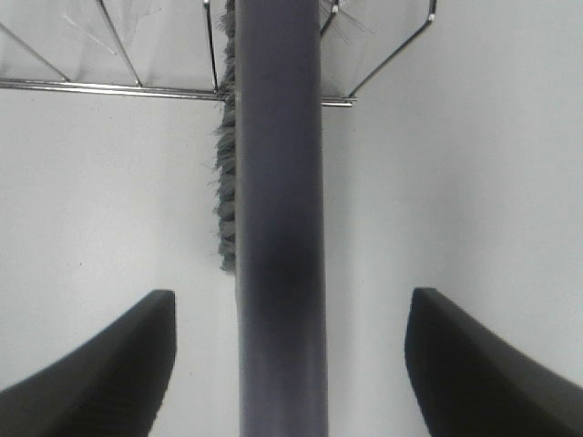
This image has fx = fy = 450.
The lateral shift required before the jaws line up with the brush handle located at (279,246) is 0.4 centimetres left.
Relative to the camera, the brush handle located at (279,246) sits at a depth of 14.6 centimetres.
